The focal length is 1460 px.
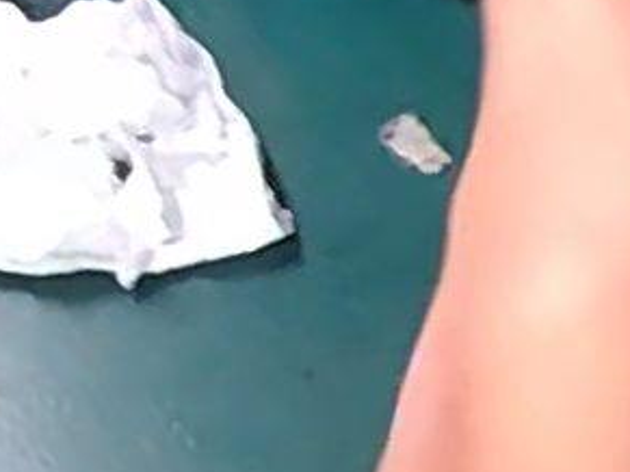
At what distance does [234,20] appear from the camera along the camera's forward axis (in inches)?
12.41

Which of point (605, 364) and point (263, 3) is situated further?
point (263, 3)

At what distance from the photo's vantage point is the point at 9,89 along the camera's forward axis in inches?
10.83

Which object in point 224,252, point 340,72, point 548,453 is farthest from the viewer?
point 340,72

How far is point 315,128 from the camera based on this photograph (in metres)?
0.297

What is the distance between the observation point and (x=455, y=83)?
29.7 centimetres

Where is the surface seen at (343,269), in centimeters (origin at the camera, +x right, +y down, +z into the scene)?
(0.5, 0.6, 28.1)

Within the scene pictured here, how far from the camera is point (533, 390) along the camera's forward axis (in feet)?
0.498

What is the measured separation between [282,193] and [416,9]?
5.4cm

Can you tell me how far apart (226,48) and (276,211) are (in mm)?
53

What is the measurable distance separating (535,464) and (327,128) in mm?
157

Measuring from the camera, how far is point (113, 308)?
0.905 ft

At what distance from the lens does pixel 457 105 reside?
294 millimetres

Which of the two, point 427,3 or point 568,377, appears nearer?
point 568,377

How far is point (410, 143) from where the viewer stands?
290 mm

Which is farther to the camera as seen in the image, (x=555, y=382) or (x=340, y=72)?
(x=340, y=72)

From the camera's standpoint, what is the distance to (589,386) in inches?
5.83

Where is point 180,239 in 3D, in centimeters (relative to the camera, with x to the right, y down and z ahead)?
(-2.6, 0.1, 27.7)

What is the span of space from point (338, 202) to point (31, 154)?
6.1 centimetres

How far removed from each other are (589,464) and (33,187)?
0.526ft

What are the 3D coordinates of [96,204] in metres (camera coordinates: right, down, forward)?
(-0.042, -0.006, 0.280)

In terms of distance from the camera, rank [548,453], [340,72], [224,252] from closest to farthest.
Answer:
[548,453] → [224,252] → [340,72]

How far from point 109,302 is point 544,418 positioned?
0.465 feet
